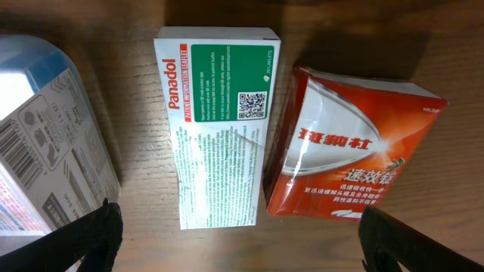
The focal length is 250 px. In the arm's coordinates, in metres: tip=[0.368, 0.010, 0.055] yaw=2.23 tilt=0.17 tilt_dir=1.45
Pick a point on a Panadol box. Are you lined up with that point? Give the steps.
Panadol box: pixel (218, 129)
Spot straight below the gripper: (230, 163)
Offset right in the image ≈ -0.005 m
Offset up in the image ≈ 0.021 m
Image right, in the arm's axes = (cos(yaw), sin(yaw)) = (cos(2.23), sin(2.23)) = (-0.612, 0.790)
Image up, in the arm's axes = (-sin(yaw), cos(yaw)) = (-0.790, -0.612)
Move = offset right × image right + offset up × image up = -0.005 × (-0.612, 0.790) + 0.021 × (-0.790, -0.612) = (-0.014, -0.017) m
Goal = tip + move = (0.368, 0.010) + (-0.014, -0.017) = (0.354, -0.007) m
Length of the move = √((-0.014)² + (-0.017)²) = 0.022 m
Lined up (within 0.02 m)? 0.022 ≥ 0.02, so no
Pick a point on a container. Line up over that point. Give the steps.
Container: pixel (34, 90)
Spot straight below the gripper: (230, 163)
Offset right in the image ≈ -0.077 m
Offset up in the image ≈ 0.044 m
Image right, in the arm's axes = (cos(yaw), sin(yaw)) = (cos(2.23), sin(2.23)) = (-0.612, 0.790)
Image up, in the arm's axes = (-sin(yaw), cos(yaw)) = (-0.790, -0.612)
Move = offset right × image right + offset up × image up = -0.077 × (-0.612, 0.790) + 0.044 × (-0.790, -0.612) = (0.012, -0.088) m
Goal = tip + move = (0.368, 0.010) + (0.012, -0.088) = (0.380, -0.078) m
Length of the move = √(0.012² + (-0.088)²) = 0.089 m
Lined up to begin with (within 0.02 m)? 0.089 ≥ 0.02, so no
